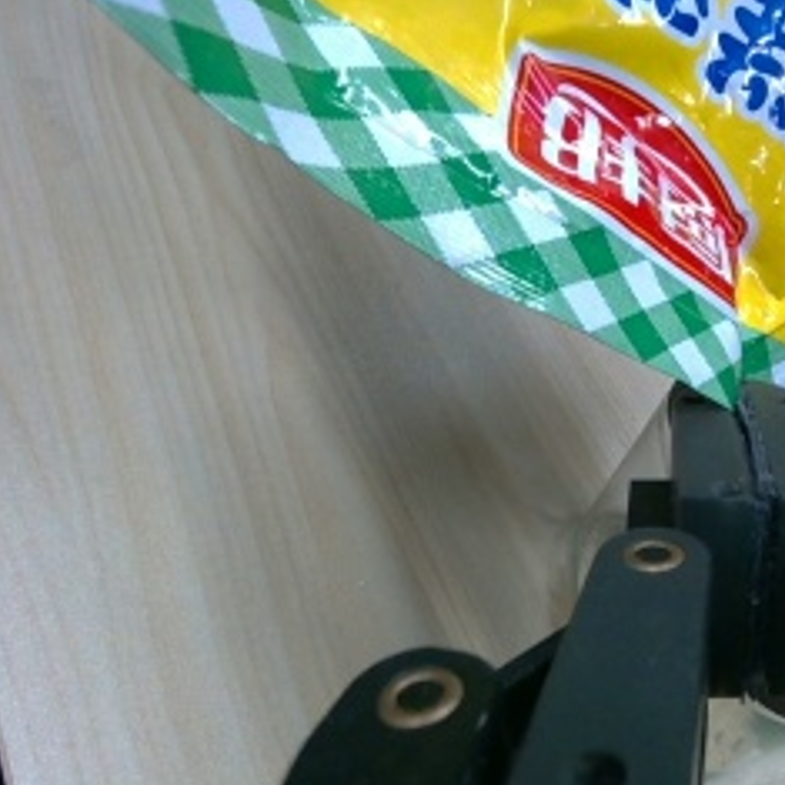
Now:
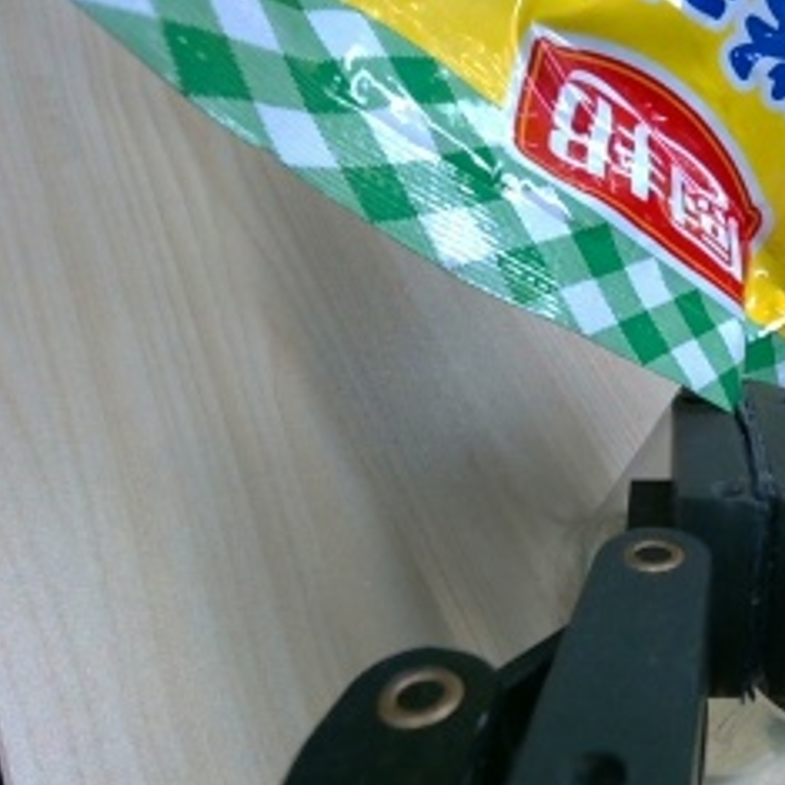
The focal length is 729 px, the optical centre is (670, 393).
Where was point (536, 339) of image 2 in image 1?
[530, 338]
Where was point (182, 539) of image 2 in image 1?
[179, 538]
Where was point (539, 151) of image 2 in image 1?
[533, 159]
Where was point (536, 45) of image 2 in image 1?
[523, 60]
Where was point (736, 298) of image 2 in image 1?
[728, 301]
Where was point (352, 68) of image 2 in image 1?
[350, 78]
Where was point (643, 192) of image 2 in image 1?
[634, 198]
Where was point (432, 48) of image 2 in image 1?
[426, 61]
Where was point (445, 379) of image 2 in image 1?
[441, 379]
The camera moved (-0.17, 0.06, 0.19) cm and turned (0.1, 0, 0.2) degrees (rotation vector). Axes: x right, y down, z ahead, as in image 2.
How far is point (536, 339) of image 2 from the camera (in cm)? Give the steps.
Same point in image 1: (530, 338)
Lens distortion: small
With the camera's turn undone = (530, 338) rotated by (-0.1, 0, -0.2) degrees = (530, 340)
Parallax in x = 530 − 536 = -6 px, too small to triangulate
Estimated depth ≈ 22.7 cm
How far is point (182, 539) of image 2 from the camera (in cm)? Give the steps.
Same point in image 1: (179, 538)
Lens distortion: small
With the camera's turn undone = (179, 538) rotated by (-0.1, 0, -0.2) degrees = (179, 541)
Parallax in x = 179 − 182 = -3 px, too small to triangulate
Estimated depth ≈ 15.4 cm
